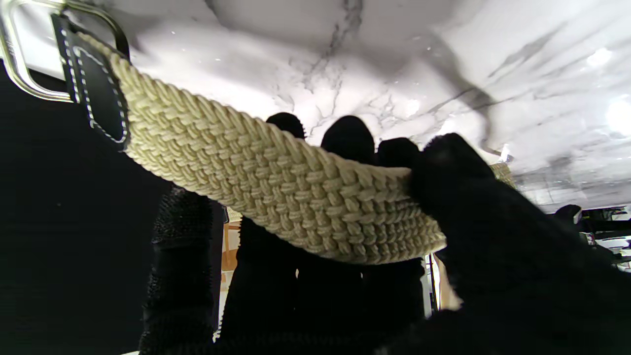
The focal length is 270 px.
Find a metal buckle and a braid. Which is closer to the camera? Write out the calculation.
Metal buckle: at (30, 59), depth: about 12.8 cm
Braid: at (277, 188), depth: about 8.6 cm
Depths: 8.6 < 12.8
Answer: braid
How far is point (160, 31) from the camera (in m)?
0.115
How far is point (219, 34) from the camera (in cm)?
11.8
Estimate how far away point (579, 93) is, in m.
0.167
